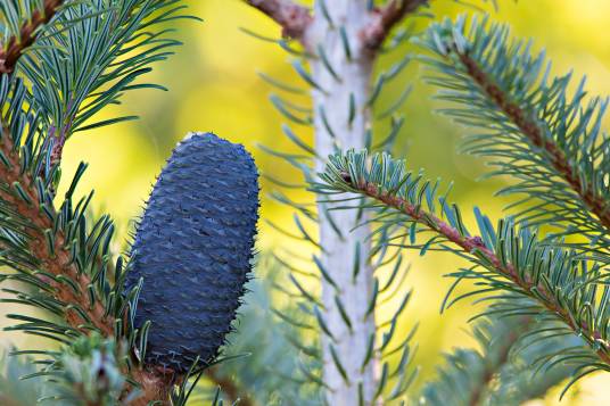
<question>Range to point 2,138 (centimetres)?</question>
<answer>~30.8 cm</answer>
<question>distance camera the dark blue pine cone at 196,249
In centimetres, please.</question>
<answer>~32.3 cm</answer>
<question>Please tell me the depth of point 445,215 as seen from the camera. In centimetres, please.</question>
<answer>~34.8 cm</answer>
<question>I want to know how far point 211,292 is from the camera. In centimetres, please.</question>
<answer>~32.1 cm</answer>
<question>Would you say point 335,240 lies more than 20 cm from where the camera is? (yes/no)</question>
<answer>Yes</answer>
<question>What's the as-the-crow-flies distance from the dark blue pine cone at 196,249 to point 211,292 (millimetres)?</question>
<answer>~13 mm</answer>
